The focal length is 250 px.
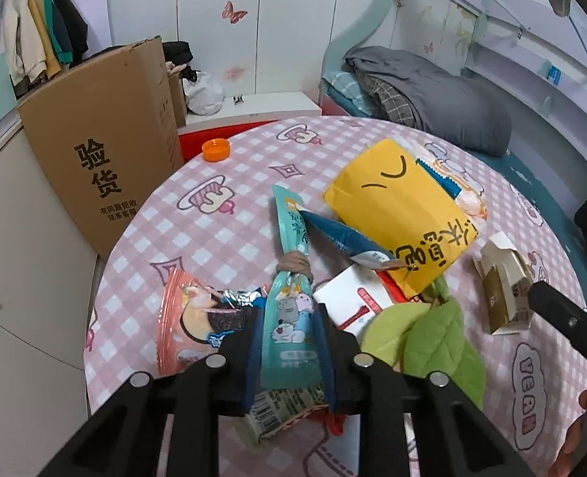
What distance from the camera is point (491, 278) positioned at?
0.16 metres

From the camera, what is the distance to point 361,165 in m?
0.15

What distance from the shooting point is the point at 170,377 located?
0.07 m

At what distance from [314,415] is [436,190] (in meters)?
0.15

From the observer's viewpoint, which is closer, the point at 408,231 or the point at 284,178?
the point at 408,231

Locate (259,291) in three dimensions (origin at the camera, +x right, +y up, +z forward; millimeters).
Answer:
(-22, -33, 155)

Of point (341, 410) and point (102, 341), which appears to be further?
point (102, 341)

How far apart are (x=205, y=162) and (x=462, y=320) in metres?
0.26

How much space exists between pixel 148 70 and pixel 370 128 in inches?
23.45

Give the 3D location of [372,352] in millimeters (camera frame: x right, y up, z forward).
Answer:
(37, -53, 105)

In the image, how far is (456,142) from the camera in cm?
91.3

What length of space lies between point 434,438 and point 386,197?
12.6cm

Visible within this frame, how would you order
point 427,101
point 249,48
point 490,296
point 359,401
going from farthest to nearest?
1. point 249,48
2. point 427,101
3. point 490,296
4. point 359,401

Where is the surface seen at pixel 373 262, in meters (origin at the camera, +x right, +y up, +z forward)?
(0.043, -0.013, 0.129)

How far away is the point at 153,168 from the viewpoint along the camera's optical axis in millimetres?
674

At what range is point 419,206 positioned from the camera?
135 mm

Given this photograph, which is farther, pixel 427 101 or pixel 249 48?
pixel 249 48

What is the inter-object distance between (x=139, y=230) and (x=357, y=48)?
1460 millimetres

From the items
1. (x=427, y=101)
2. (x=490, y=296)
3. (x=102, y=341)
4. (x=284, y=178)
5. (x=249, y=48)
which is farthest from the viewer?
(x=249, y=48)

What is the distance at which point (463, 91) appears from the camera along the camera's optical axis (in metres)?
0.82

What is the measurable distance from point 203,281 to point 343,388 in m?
0.12

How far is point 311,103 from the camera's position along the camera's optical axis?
114.8 cm

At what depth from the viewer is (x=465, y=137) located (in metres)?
0.88
